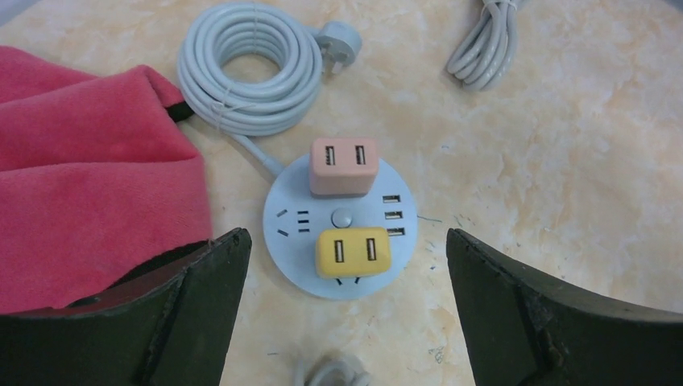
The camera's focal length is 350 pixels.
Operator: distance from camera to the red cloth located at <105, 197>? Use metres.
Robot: 0.223 m
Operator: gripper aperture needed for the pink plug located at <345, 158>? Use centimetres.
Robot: 4.1 cm
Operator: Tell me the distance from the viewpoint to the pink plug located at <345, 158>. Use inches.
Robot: 8.1 in
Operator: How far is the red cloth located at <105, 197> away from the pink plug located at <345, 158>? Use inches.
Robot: 6.2 in
